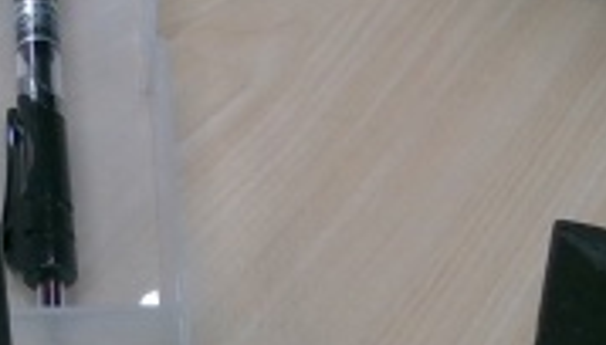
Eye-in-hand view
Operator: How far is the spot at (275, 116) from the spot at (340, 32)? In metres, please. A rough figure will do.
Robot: 0.04 metres.
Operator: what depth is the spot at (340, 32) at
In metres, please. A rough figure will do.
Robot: 0.23 metres.
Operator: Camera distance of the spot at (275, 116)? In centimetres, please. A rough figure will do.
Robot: 20 centimetres.
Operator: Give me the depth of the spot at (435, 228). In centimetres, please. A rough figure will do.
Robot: 19 centimetres.
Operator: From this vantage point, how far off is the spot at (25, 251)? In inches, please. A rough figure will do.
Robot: 6 inches.
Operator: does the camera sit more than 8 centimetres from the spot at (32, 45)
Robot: Yes.
